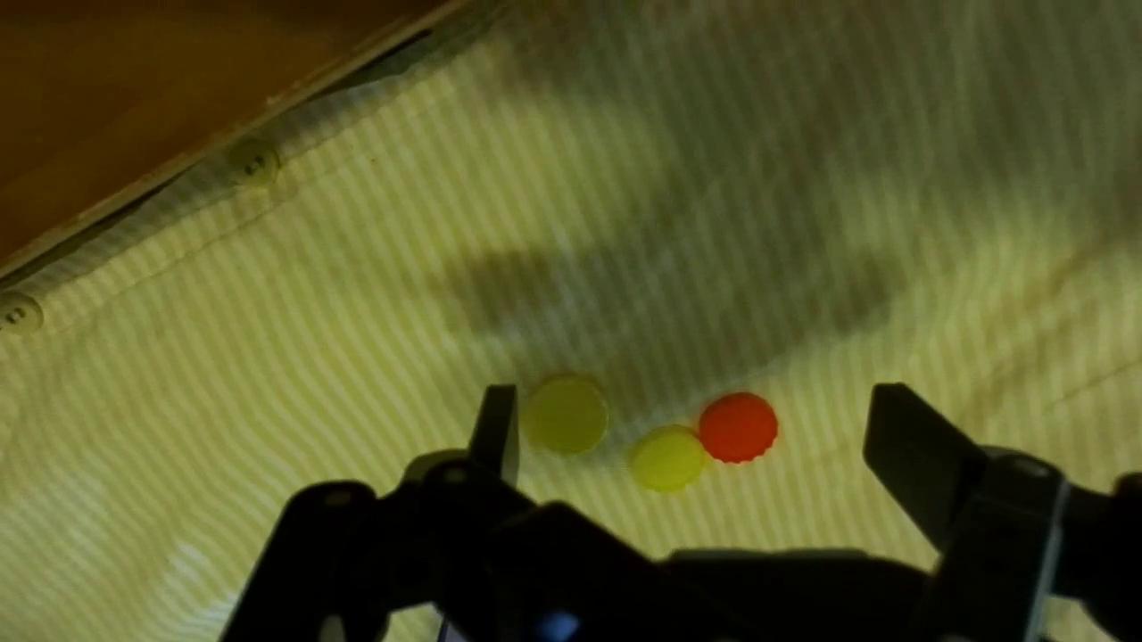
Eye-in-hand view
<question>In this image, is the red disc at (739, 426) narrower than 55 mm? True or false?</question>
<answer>true</answer>
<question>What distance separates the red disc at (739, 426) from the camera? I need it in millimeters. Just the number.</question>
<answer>266</answer>
